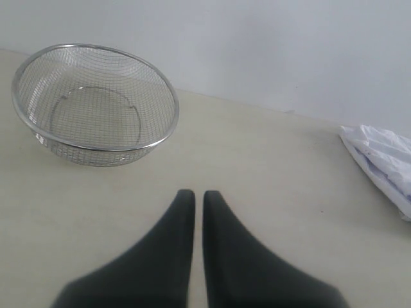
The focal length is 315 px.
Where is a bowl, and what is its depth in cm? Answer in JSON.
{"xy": [93, 106], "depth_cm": 52.1}
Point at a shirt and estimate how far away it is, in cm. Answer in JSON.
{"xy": [381, 160], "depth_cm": 58.4}
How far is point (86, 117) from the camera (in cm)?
49.2
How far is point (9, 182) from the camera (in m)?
0.354
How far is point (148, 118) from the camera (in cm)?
52.0
